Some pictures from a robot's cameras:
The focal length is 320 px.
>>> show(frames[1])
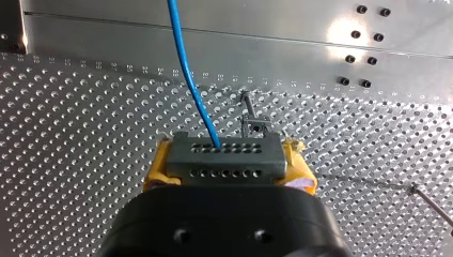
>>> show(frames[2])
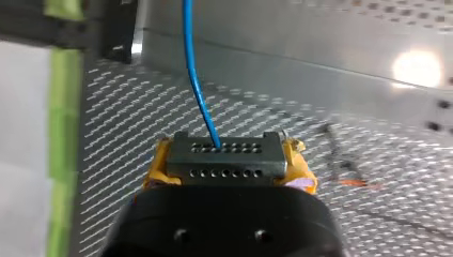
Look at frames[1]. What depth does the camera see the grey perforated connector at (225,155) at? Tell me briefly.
Looks like 11.6 centimeters.

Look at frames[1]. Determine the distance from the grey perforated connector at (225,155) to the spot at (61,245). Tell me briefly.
I'd say 53.1 centimeters.

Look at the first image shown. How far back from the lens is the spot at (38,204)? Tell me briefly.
50.2 centimeters, roughly.

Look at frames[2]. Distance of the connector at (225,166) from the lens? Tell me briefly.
It's about 11.2 centimeters away.

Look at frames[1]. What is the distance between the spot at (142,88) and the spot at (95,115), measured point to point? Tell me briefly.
Straight line: 7.8 centimeters.

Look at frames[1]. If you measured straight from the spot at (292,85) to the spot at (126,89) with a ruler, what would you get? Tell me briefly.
22.5 centimeters

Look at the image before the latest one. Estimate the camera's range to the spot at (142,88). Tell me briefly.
Roughly 43.6 centimeters.

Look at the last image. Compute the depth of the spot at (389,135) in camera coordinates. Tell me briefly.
43.1 centimeters.

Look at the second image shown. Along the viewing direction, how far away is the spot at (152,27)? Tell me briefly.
Looks like 43.7 centimeters.

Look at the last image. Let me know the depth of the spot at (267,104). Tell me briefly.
Roughly 44.5 centimeters from the viewpoint.

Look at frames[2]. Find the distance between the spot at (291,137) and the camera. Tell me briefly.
Estimated at 45.6 centimeters.

